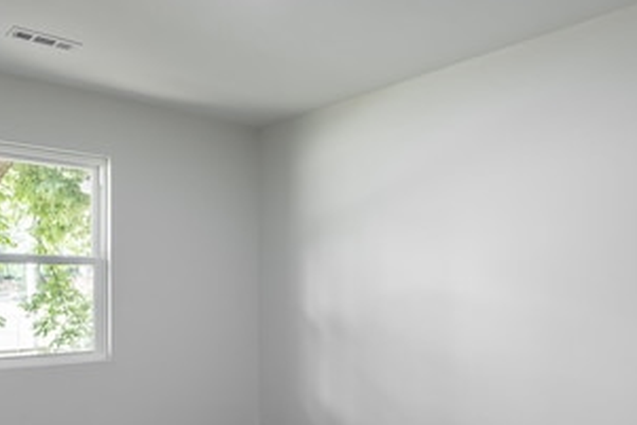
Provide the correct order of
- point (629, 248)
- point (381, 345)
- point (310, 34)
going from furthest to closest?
point (381, 345) > point (310, 34) > point (629, 248)

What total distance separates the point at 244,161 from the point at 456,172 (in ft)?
6.76

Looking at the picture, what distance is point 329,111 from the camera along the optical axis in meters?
4.65

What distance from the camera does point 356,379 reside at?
4.18 m

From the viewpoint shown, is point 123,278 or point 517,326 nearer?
point 517,326

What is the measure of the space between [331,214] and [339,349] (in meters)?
0.94

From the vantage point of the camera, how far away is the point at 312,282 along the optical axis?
183 inches

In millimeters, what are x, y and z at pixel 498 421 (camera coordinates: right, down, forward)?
(958, 1115, 3269)

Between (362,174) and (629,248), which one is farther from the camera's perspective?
(362,174)

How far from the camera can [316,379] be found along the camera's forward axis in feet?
14.8

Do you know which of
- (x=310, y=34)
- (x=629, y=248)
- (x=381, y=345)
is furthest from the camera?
(x=381, y=345)

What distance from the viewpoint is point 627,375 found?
2.77m

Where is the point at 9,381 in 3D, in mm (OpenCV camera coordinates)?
(-1871, 1043, 3933)

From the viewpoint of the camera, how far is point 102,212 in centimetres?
449

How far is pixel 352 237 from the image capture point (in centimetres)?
434

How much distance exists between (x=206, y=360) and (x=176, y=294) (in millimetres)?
553

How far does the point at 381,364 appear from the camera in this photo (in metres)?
4.01

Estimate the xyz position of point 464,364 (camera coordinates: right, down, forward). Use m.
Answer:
(0.82, 0.85, 3.47)

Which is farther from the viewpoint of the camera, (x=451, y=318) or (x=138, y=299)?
(x=138, y=299)

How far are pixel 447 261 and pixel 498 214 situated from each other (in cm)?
42

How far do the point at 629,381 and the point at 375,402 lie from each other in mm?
1702

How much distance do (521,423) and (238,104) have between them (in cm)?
284

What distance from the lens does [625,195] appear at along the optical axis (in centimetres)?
288
